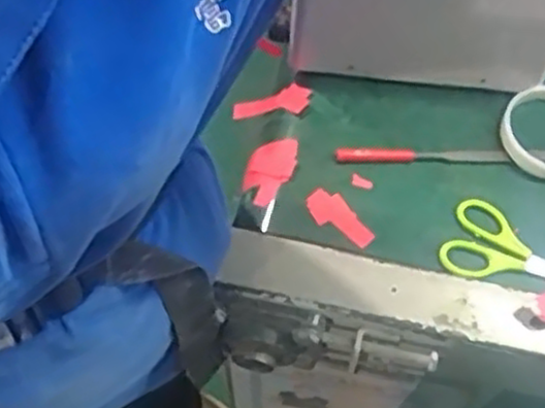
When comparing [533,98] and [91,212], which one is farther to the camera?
[533,98]

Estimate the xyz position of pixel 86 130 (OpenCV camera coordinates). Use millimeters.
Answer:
(-60, -24, 260)

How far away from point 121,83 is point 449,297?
361 millimetres

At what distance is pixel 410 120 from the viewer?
63.3cm

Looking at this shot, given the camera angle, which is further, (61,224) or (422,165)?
(422,165)

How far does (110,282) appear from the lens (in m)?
0.442

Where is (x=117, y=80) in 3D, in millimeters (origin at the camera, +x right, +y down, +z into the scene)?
(-50, -40, 261)

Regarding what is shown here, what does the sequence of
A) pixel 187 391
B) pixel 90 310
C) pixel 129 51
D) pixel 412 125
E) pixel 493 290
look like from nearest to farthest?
pixel 129 51
pixel 90 310
pixel 493 290
pixel 412 125
pixel 187 391

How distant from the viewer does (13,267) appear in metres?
0.287

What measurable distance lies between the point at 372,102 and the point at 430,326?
0.197m

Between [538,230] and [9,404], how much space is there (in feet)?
1.262

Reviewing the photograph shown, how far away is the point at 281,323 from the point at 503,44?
0.294 m

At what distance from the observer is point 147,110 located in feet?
0.885

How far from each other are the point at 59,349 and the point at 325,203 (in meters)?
0.234

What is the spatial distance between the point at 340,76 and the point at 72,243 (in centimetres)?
40.0

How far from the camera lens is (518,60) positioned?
0.630m

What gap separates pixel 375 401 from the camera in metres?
0.722

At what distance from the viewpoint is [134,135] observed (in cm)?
27.0

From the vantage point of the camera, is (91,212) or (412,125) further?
(412,125)

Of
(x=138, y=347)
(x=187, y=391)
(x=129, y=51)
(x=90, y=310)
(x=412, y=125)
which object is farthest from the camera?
(x=187, y=391)

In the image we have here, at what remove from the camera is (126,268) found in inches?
17.36

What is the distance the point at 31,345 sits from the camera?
42.4 centimetres

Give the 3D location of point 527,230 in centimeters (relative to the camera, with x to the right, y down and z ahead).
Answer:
(19.5, 2.0, 58.6)
